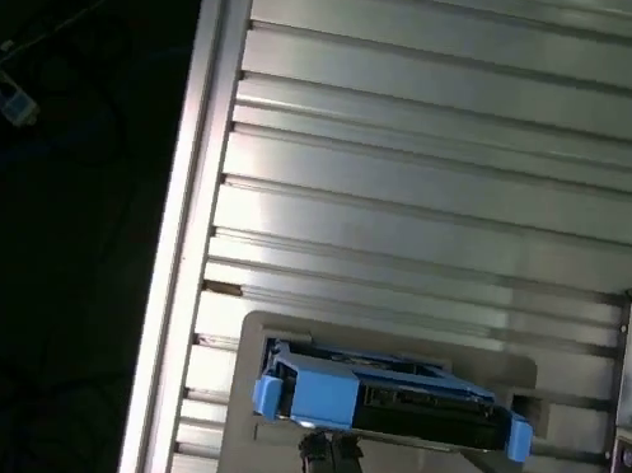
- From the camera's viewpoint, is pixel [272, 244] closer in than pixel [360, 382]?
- no
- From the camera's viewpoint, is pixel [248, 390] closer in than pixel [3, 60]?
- yes
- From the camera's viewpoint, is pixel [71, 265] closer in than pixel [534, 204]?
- no
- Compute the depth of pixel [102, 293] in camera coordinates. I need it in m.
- 1.152 meters
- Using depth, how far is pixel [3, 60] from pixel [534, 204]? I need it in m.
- 1.263 meters
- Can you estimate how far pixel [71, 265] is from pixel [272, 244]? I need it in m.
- 0.951 meters
